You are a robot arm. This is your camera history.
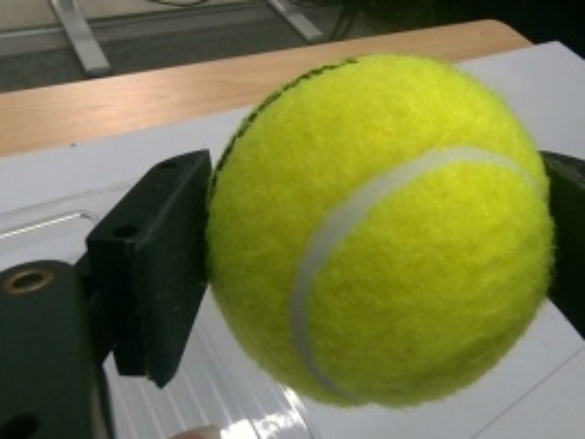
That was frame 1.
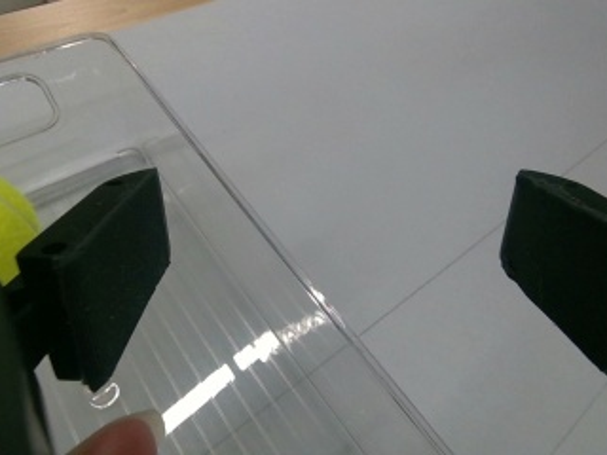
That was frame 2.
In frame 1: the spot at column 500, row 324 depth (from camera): 3 inches
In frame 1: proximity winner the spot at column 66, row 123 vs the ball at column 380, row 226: the ball at column 380, row 226
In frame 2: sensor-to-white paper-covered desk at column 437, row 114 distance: 12 inches
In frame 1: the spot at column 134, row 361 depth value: 3 inches
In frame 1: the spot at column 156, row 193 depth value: 4 inches
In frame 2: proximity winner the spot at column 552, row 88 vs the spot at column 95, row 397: the spot at column 95, row 397
